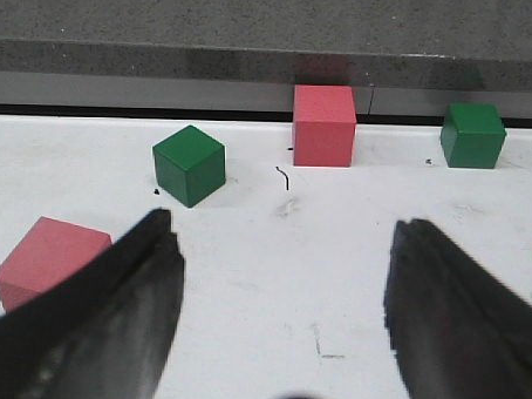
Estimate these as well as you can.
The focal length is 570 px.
Question: Pulling the pink cube at (56, 248) toward the side edge of the photo it's closest to: left or right?
Answer: left

Question: Seen from the camera, does reaching the green cube at (190, 159) from its right put the hand between the pink cube at (56, 248) and the green cube at (190, 159)?
Answer: no

